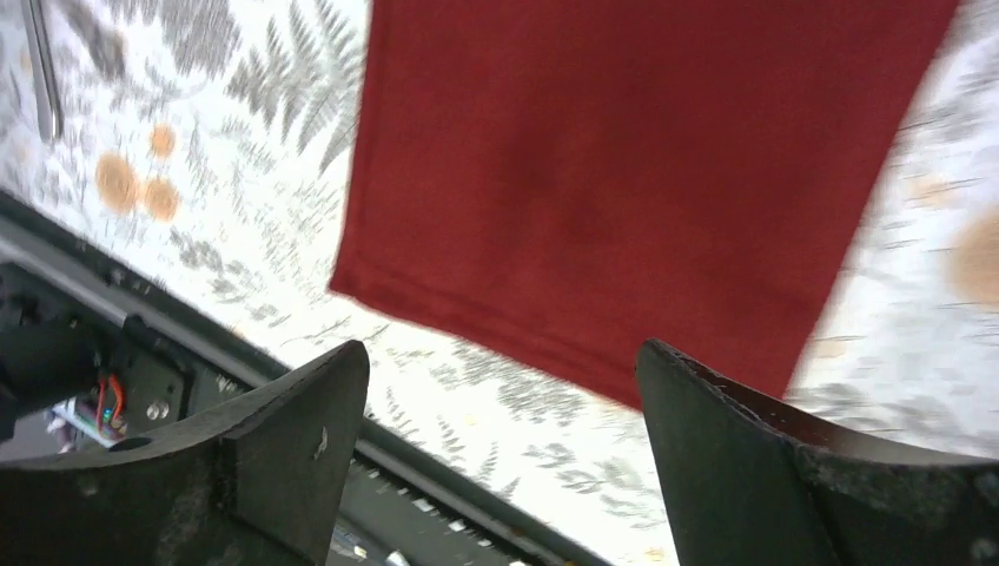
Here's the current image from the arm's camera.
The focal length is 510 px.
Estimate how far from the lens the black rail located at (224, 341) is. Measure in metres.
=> 0.352
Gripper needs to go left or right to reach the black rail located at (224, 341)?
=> left
